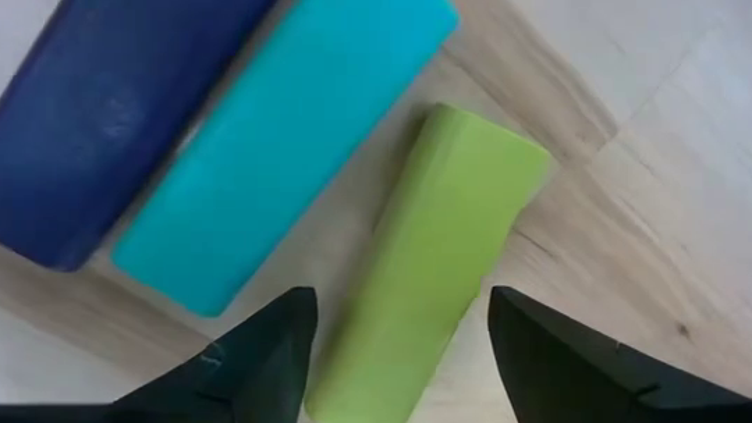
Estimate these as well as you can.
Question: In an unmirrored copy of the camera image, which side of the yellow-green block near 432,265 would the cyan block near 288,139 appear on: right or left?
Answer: left

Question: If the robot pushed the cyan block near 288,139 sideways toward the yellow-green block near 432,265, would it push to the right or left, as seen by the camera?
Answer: right

